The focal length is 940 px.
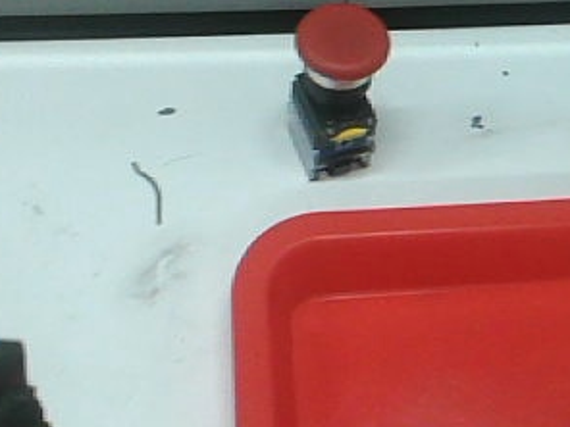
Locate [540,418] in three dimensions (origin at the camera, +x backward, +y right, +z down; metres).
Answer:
(-0.362, 0.099, 0.079)

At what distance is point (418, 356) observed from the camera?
37.4cm

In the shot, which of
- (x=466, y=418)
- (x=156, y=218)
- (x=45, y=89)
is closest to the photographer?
(x=466, y=418)

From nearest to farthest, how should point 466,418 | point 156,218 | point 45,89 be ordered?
point 466,418
point 156,218
point 45,89

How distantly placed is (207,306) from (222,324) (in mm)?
10

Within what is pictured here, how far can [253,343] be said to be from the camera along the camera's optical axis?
0.346 m

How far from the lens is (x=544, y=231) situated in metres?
0.376

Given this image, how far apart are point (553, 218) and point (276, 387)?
0.434ft

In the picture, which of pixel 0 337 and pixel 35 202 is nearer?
pixel 0 337

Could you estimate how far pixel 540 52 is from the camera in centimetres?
47.0

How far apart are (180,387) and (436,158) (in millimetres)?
157

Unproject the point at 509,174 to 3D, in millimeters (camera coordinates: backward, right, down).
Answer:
(-427, 103, -18)

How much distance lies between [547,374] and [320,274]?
99 millimetres

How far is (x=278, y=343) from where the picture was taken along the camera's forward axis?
0.358 metres

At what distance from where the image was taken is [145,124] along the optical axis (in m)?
0.436

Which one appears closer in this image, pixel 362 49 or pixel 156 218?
pixel 362 49

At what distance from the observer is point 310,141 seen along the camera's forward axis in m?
0.404

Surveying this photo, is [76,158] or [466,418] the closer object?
[466,418]

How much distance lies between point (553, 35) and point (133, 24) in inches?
8.34

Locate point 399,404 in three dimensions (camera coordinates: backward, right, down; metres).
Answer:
(-0.364, 0.044, 0.074)

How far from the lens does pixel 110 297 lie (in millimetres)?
388

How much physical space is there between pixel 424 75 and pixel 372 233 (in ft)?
0.395

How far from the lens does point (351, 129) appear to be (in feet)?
1.287
